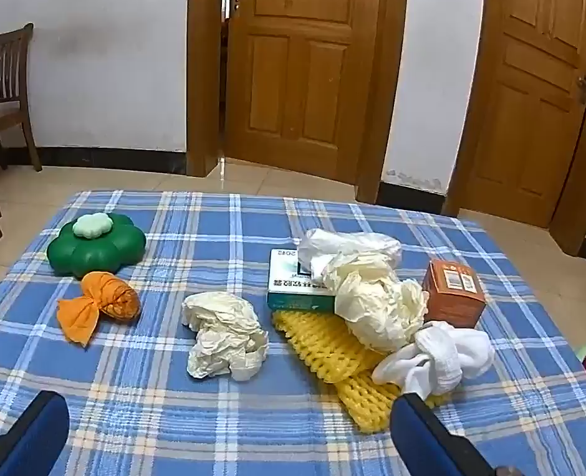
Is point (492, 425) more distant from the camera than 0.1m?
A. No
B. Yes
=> B
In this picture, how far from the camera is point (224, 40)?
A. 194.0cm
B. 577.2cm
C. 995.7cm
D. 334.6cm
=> A
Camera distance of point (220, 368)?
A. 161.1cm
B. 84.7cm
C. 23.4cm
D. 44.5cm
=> C
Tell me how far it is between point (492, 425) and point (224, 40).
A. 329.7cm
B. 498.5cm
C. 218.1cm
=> C
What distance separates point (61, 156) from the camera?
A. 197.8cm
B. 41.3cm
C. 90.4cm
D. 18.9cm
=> A
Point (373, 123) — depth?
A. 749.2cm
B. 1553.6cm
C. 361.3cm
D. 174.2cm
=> D
